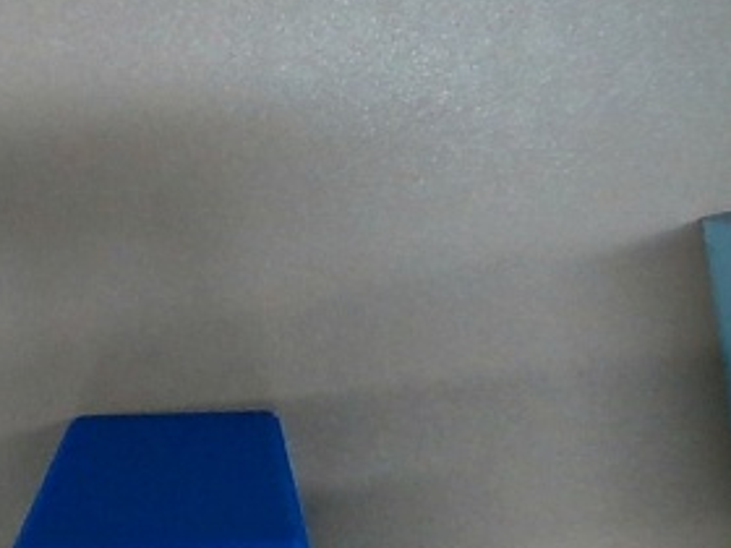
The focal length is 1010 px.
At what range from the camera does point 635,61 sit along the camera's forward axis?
217 mm

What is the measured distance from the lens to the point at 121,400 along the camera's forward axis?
211 mm

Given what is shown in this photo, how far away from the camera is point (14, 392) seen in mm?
207

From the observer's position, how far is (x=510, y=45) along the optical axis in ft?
0.698

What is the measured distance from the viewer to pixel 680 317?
0.745ft

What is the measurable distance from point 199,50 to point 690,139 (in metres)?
0.105

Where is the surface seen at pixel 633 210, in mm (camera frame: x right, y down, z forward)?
(56, -14, 222)

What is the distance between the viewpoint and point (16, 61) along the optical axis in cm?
19.7

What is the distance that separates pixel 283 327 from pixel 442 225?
4.0 cm

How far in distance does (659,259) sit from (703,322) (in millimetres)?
17

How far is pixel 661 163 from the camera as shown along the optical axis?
222 millimetres

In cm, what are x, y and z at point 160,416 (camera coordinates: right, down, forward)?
(-4.3, 3.0, 20.9)

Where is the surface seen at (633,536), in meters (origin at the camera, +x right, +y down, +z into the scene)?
(0.059, 0.059, 0.233)

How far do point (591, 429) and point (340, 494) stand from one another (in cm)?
5.7

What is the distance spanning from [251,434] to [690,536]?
0.105 metres

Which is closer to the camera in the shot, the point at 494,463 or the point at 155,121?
the point at 155,121

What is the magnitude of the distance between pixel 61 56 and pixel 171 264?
4.8cm

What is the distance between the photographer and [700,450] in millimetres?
232

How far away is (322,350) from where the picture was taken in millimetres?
216
